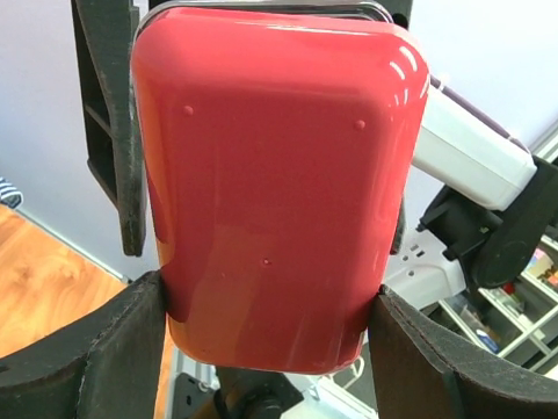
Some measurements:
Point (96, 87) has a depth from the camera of 16.8 cm.
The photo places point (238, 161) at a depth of 9.7 cm.
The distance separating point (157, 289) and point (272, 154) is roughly 5.2 cm.
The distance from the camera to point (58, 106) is 63.0 cm.
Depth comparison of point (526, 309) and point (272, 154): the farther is point (526, 309).
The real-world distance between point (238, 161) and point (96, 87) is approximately 9.9 cm.
